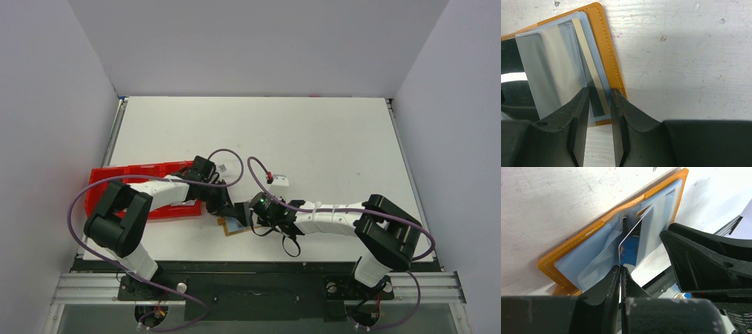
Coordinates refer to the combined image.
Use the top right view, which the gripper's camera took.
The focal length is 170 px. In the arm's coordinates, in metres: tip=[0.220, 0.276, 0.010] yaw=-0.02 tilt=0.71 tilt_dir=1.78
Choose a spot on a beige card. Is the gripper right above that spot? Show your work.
Beige card: at (590, 61)
Going straight down, the gripper lands at: (600, 91)
Error right in the picture ≈ -0.008 m
Error up in the picture ≈ 0.026 m
Picture right, in the arm's axes = (cos(yaw), sin(yaw)) = (cos(-0.02), sin(-0.02)) = (1.000, -0.020)
Picture up, in the arm's axes = (-sin(yaw), cos(yaw)) = (0.020, 1.000)
Move = error right × picture right + error up × picture up = -0.008 × (1.000, -0.020) + 0.026 × (0.020, 1.000) = (-0.007, 0.026) m
Target = tip + move = (0.220, 0.276) + (-0.007, 0.026) = (0.213, 0.302) m
Length of the move = √((-0.007)² + 0.026²) = 0.027 m
Lined up (within 0.02 m)? 0.027 ≥ 0.02, so no
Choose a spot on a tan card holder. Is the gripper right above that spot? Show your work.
Tan card holder: at (608, 46)
Going straight down, the gripper lands at: (600, 91)
Error right in the picture ≈ 0.007 m
Error up in the picture ≈ 0.038 m
Picture right, in the arm's axes = (cos(yaw), sin(yaw)) = (cos(-0.02), sin(-0.02)) = (1.000, -0.020)
Picture up, in the arm's axes = (-sin(yaw), cos(yaw)) = (0.020, 1.000)
Move = error right × picture right + error up × picture up = 0.007 × (1.000, -0.020) + 0.038 × (0.020, 1.000) = (0.008, 0.038) m
Target = tip + move = (0.220, 0.276) + (0.008, 0.038) = (0.228, 0.314) m
Length of the move = √(0.008² + 0.038²) = 0.039 m
Lined up (within 0.02 m)? 0.039 ≥ 0.02, so no
